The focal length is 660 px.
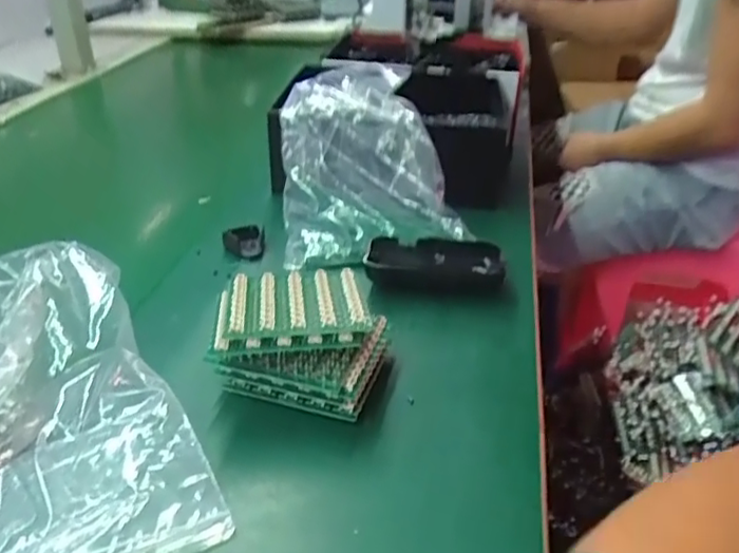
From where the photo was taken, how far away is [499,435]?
417 mm

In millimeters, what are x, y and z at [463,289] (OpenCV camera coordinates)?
(76, 11, 528)

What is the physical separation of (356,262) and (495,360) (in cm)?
16.0

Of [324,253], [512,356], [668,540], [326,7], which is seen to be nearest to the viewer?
[668,540]

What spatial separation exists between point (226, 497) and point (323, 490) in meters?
0.05

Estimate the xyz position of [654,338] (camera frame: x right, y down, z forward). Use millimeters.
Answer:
(411, 89, 947)

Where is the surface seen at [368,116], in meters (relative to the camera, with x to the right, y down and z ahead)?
(-0.001, -0.156, 0.638)

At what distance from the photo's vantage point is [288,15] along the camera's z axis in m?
1.61

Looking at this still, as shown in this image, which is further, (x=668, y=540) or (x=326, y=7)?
(x=326, y=7)

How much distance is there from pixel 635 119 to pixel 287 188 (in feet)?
3.44

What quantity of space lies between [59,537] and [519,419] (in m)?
0.28

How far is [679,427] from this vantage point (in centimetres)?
80.6

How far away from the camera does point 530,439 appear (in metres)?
0.42

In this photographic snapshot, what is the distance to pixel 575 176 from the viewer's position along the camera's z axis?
3.643 feet

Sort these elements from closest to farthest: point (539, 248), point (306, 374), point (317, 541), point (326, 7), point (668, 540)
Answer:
point (668, 540), point (317, 541), point (306, 374), point (539, 248), point (326, 7)

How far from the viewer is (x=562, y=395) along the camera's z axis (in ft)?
3.12

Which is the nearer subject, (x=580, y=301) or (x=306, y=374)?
(x=306, y=374)

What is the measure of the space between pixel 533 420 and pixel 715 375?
0.47 metres

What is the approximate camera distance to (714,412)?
31.16 inches

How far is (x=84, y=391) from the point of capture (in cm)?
38.5

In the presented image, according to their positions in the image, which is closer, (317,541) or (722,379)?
(317,541)

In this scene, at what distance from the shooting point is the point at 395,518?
36.0 cm

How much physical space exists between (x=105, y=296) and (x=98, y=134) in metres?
0.88
